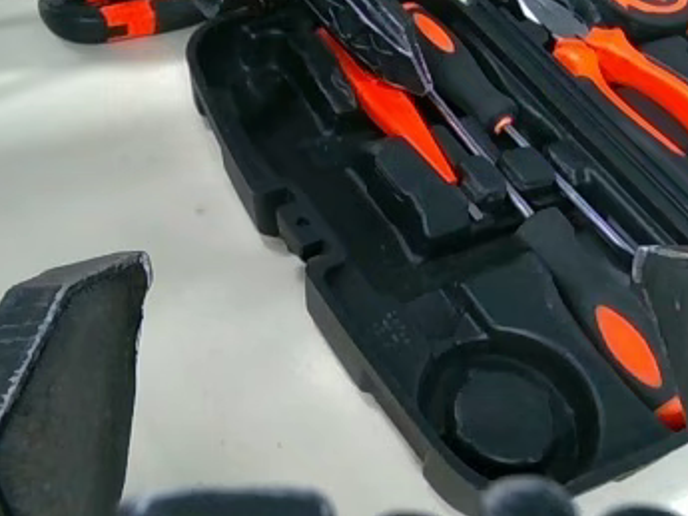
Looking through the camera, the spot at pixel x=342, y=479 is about 0.242 m away.
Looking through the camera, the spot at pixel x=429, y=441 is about 0.235 m away.
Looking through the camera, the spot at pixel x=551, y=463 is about 0.236 m away.
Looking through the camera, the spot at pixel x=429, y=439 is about 0.235 m away.
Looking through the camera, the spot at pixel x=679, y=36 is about 0.384 m away.
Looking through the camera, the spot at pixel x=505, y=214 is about 0.300 m away.
